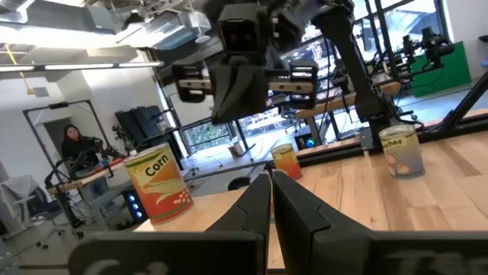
From the image, the width of the newly placed can at <153, 170> is estimated at 6.1 cm.
The longest visible dimension of the newly placed can at <153, 170> is 10.1 cm.
Weighing the orange can at <287, 164> against the newly placed can at <153, 170> for camera distance, the nearer is the newly placed can.
